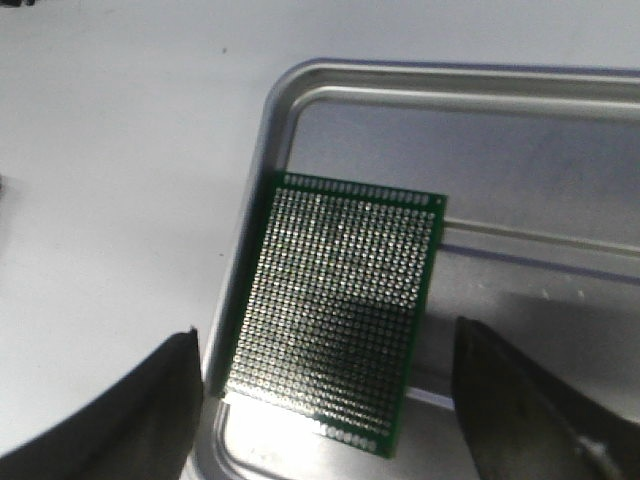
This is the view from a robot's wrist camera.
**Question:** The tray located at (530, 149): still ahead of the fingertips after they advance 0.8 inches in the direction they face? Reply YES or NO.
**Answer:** YES.

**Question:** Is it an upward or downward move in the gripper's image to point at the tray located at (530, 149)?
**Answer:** Up.

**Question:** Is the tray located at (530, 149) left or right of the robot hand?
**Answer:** Right.

